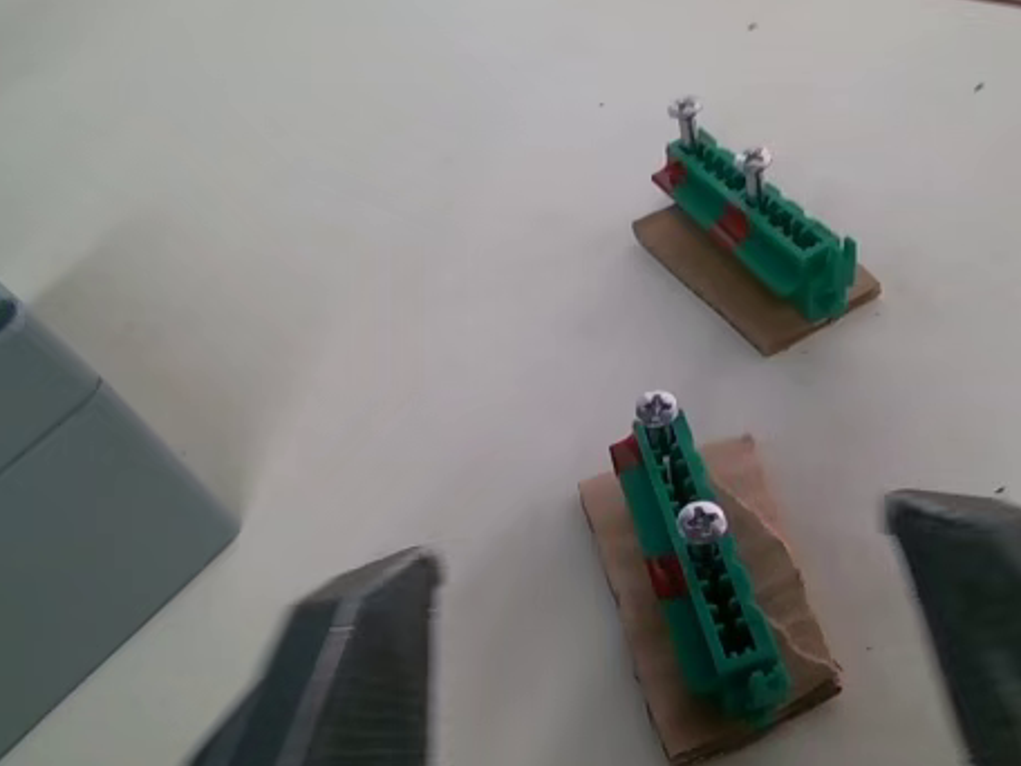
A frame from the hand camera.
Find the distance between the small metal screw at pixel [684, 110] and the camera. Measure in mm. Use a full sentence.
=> The small metal screw at pixel [684, 110] lies at roughly 171 mm from the camera.
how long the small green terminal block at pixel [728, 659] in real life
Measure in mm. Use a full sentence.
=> The true length of the small green terminal block at pixel [728, 659], not its pixel size, is 49 mm.
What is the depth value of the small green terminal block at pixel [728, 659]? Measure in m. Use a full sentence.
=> Seen from the camera, the small green terminal block at pixel [728, 659] lies at a depth of 0.116 m.
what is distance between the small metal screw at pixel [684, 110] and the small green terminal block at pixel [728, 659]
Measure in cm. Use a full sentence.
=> The distance of the small metal screw at pixel [684, 110] from the small green terminal block at pixel [728, 659] is about 11.1 cm.
